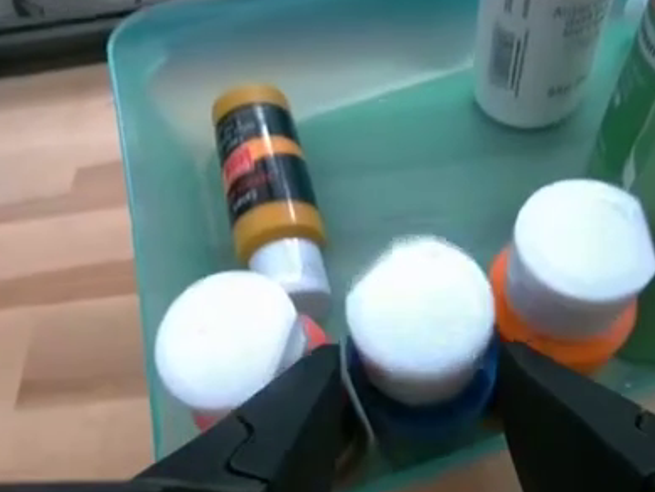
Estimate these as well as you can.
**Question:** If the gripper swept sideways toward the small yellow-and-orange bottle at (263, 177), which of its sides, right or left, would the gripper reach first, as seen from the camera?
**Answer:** right

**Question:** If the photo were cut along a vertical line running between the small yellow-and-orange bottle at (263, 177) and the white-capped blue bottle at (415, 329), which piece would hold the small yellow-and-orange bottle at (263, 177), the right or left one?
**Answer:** left

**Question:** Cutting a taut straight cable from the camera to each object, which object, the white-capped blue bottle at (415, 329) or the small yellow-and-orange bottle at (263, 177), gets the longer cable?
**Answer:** the small yellow-and-orange bottle

